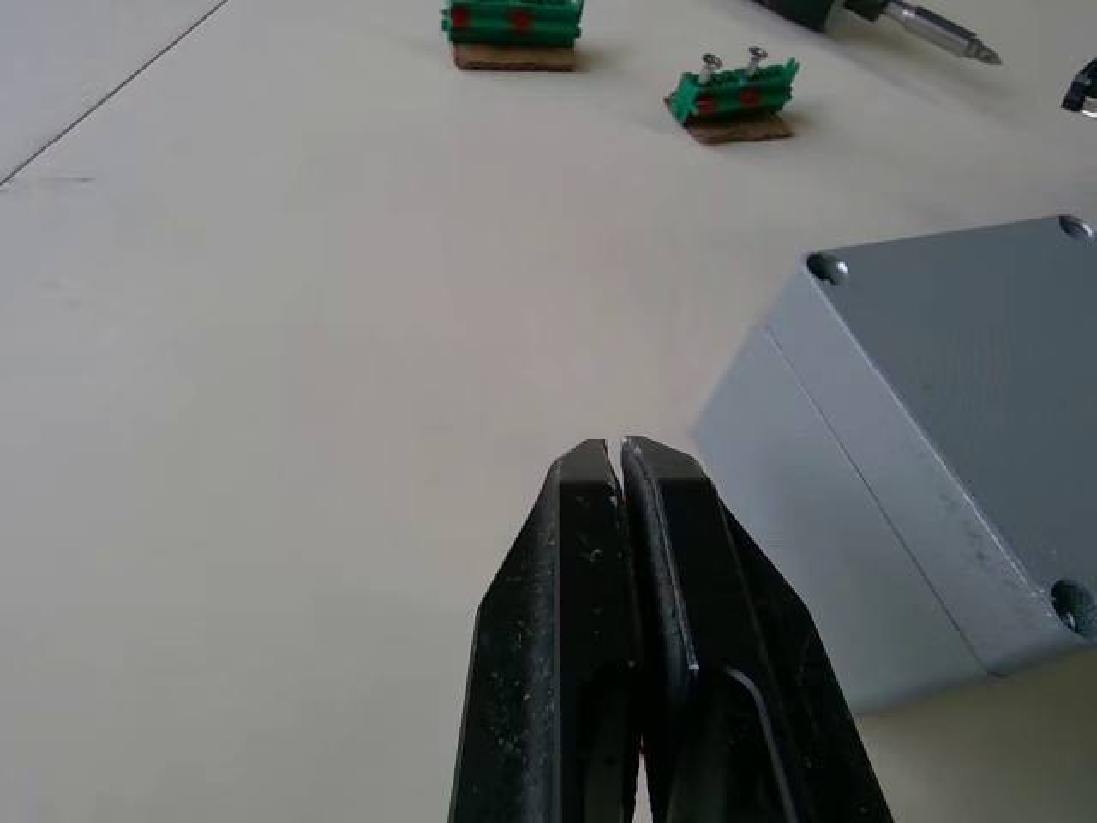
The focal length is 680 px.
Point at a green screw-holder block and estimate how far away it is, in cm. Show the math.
Position in the image: (520, 24)
Edges: (443, 23), (578, 23)
Span in pixels = 578 - 443 = 135 px
Real span ~ 4.6 cm
Depth = focal length * real span / span in pixels = 680 * 4.6 / 135 = 23.2 cm
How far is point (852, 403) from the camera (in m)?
0.106
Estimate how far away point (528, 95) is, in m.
0.223
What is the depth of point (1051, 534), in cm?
8.7
